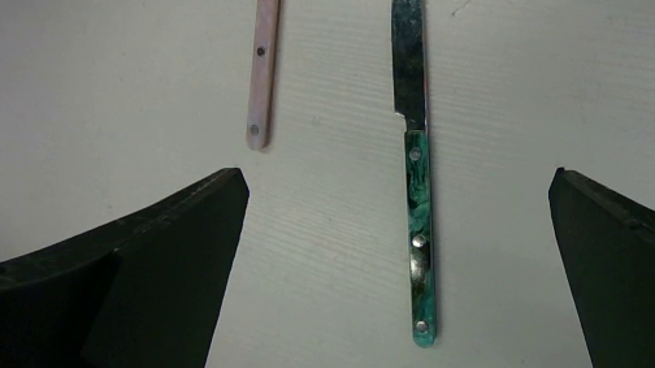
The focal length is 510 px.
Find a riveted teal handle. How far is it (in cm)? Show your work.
Position in the image: (417, 159)
Opposite edges: (416, 130), (425, 346)
Size in the image = sqrt((425 - 416)^2 + (346 - 130)^2) = 216 px
Physical size ≈ 11.4 cm
Distance from the camera = focal length * physical size / size in the image = 510 * 11.4 / 216 = 26.9 cm
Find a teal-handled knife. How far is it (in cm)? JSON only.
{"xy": [406, 7], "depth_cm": 27.0}
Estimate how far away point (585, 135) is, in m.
0.245
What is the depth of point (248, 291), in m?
0.311
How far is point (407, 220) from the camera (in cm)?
27.6
